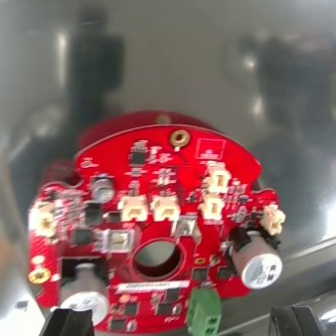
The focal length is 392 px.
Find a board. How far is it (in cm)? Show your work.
Position in the image: (151, 228)
Opposite edges: (30, 206), (279, 242)
Size in the image = sqrt((279 - 30)^2 + (242 - 206)^2) = 252 px
Physical size: about 8.9 cm
Depth = focal length * physical size / size in the image = 392 * 8.9 / 252 = 13.8 cm
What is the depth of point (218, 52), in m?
0.143
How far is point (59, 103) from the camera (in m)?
0.135
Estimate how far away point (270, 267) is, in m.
0.138
